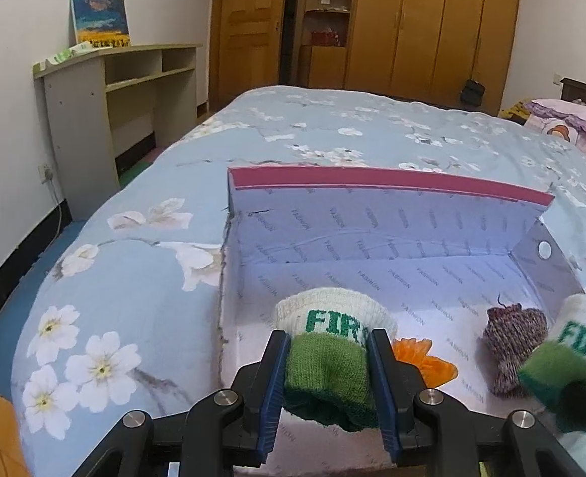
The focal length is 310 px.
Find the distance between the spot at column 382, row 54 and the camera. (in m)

It's 2.369 m away.

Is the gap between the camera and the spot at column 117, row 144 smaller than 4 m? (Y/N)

Y

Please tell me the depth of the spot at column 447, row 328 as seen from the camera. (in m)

The camera is 0.209 m from the spot at column 447, row 328.

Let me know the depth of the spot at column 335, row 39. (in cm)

256.6 cm, roughly.

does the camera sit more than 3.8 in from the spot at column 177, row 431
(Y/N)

N

